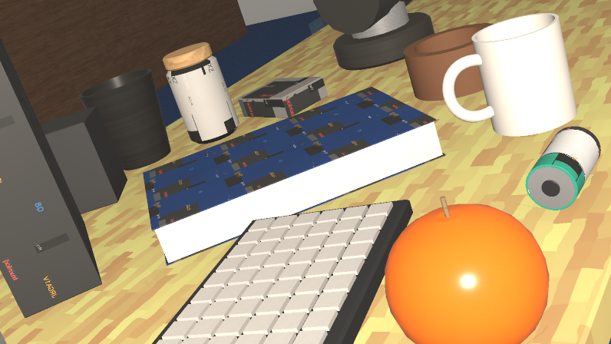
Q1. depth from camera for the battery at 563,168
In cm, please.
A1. 47.8

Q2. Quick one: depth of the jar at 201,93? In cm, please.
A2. 87.5

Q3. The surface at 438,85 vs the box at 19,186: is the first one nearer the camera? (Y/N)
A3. N

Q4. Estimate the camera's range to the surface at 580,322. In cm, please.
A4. 38.1

